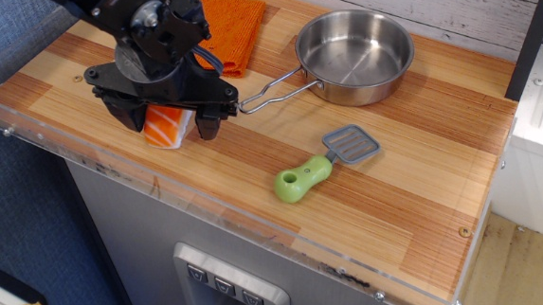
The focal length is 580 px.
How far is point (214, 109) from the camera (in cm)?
39.1
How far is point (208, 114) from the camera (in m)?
0.390
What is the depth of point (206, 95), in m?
0.380
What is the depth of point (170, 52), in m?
0.312
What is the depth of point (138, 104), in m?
0.427
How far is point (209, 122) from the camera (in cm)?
39.3
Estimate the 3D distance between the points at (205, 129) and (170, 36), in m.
0.107
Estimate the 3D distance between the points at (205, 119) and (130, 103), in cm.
5.8
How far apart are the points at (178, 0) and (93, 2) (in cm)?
7.4
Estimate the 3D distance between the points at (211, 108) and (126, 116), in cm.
6.3
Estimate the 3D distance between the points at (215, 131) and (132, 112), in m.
0.062
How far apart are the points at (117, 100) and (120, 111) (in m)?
0.009
